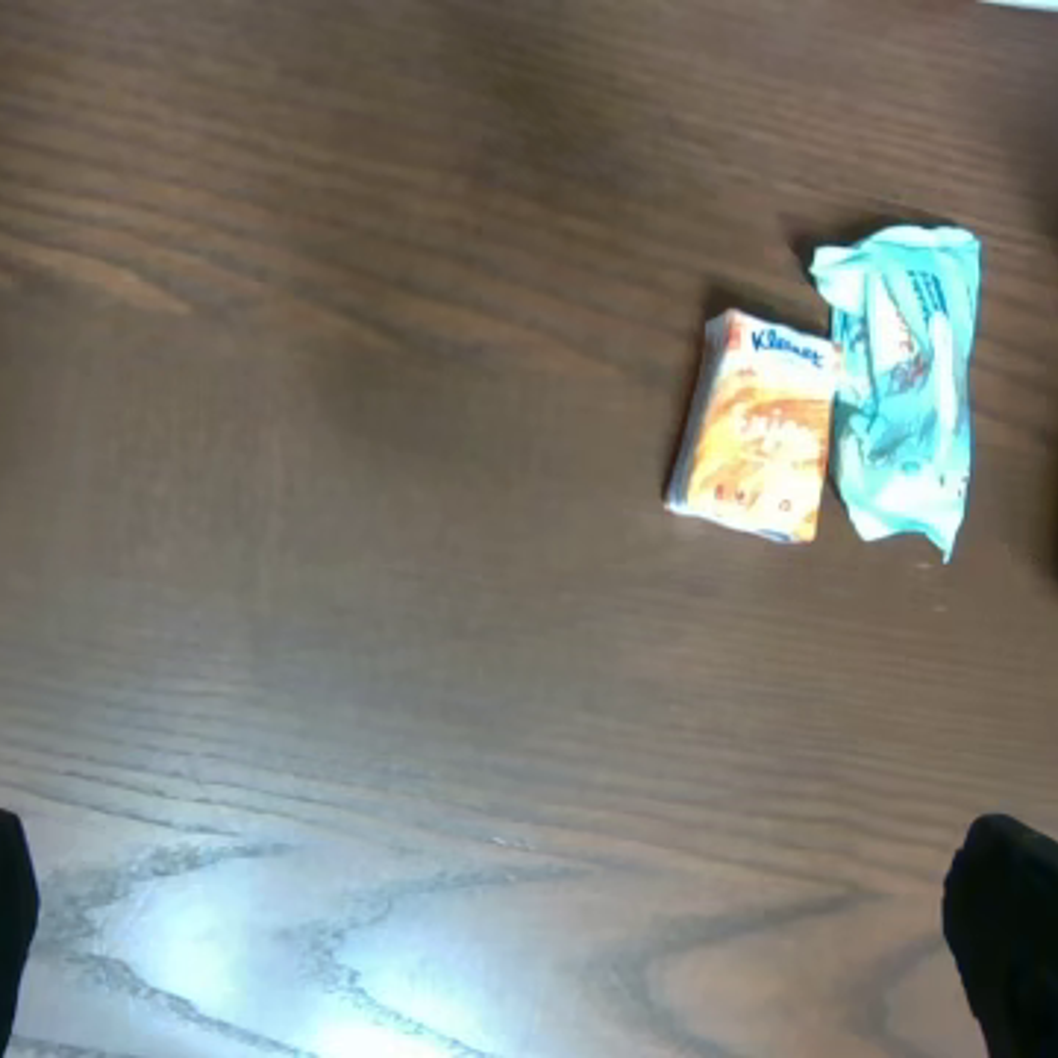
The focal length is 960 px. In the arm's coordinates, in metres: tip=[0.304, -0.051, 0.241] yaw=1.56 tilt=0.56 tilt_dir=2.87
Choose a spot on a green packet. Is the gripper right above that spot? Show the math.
Green packet: pixel (897, 280)
Spot straight below the gripper: (372, 681)
Error right in the picture ≈ 0.179 m
Error up in the picture ≈ 0.143 m
Picture right, in the arm's axes = (cos(yaw), sin(yaw)) = (cos(1.56), sin(1.56)) = (0.011, 1.000)
Picture up, in the arm's axes = (-sin(yaw), cos(yaw)) = (-1.000, 0.011)
Move = error right × picture right + error up × picture up = 0.179 × (0.011, 1.000) + 0.143 × (-1.000, 0.011) = (-0.141, 0.181) m
Target = tip + move = (0.304, -0.051) + (-0.141, 0.181) = (0.163, 0.130) m
Distance to move = √((-0.141)² + 0.181²) = 0.229 m
Lined up (within 0.02 m)? 0.229 ≥ 0.02, so no
